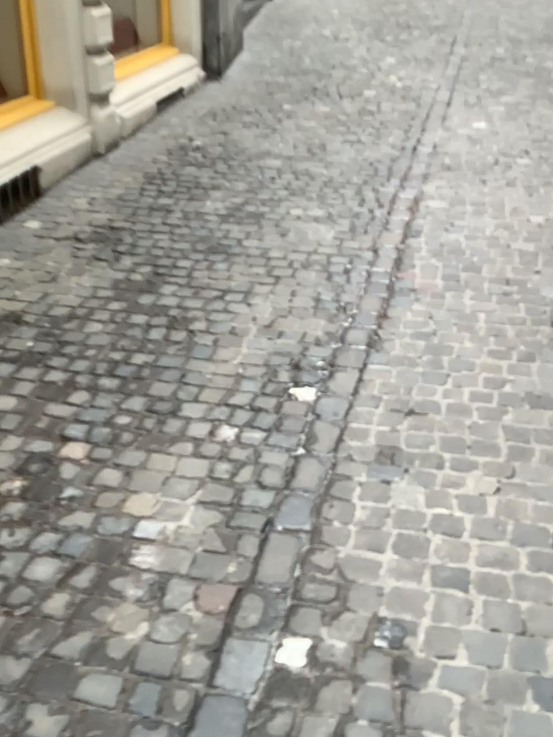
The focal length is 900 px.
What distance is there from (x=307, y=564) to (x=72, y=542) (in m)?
0.63

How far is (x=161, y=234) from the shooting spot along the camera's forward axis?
4395 millimetres

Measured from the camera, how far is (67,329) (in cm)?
357

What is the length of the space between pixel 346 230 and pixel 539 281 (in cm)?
99

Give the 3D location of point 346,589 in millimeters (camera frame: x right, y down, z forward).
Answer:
(174, 548, 2288)

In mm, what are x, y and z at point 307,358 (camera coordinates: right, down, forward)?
(116, -37, 3347)

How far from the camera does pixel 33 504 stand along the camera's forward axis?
2.60 meters

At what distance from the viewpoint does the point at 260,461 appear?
2.78m

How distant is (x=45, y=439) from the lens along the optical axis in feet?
9.46

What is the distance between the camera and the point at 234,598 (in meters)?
2.27

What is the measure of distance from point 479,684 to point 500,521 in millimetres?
577

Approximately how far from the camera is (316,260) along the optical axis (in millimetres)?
4131

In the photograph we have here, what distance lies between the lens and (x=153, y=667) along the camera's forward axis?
209 centimetres

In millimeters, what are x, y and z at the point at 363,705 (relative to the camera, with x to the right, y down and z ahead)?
(185, 714, 1978)

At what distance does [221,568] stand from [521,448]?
3.38ft

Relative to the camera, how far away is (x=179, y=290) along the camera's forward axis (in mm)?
3843
